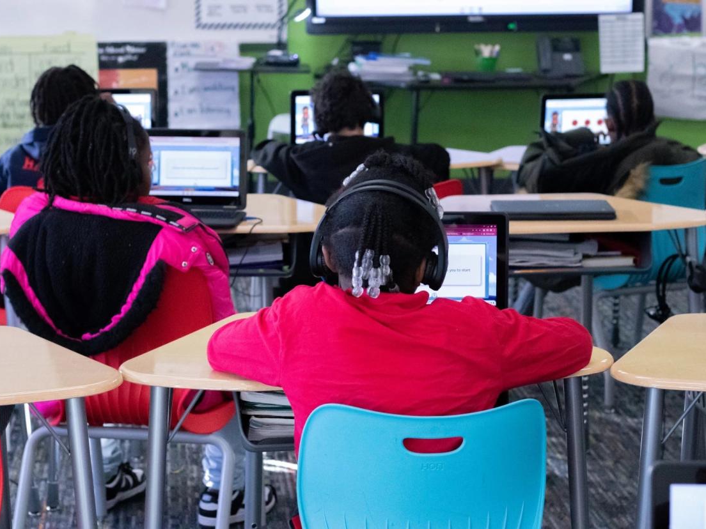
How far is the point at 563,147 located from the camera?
12.7 feet

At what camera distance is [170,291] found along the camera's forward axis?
2288mm

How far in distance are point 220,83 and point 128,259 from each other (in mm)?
4553

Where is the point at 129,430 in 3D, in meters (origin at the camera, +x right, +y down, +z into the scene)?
(-0.47, 0.35, 2.19)

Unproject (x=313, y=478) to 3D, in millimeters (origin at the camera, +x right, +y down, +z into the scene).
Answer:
(-57, 312, 1516)

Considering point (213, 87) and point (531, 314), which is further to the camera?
point (213, 87)

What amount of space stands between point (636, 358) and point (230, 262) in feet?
5.15

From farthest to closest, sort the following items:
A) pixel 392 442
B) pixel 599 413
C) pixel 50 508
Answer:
pixel 599 413 → pixel 50 508 → pixel 392 442

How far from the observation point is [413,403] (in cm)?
154

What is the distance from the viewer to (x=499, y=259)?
2.24 m

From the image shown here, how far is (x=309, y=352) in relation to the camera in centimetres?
158

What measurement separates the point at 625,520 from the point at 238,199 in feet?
5.00

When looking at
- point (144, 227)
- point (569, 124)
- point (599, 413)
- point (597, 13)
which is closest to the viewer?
point (144, 227)

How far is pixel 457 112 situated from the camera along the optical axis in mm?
6806

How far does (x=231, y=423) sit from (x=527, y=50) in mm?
4866

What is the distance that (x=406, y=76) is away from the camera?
6.26 metres

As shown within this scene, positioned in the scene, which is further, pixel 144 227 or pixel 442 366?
pixel 144 227

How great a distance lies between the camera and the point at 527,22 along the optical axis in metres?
6.32

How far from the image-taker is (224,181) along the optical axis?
3343 millimetres

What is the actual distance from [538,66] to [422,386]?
212 inches

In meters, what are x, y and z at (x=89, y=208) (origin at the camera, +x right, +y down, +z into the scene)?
(-0.57, -0.12, 2.25)

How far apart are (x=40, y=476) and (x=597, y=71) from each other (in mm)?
4736

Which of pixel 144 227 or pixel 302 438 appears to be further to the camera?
pixel 144 227
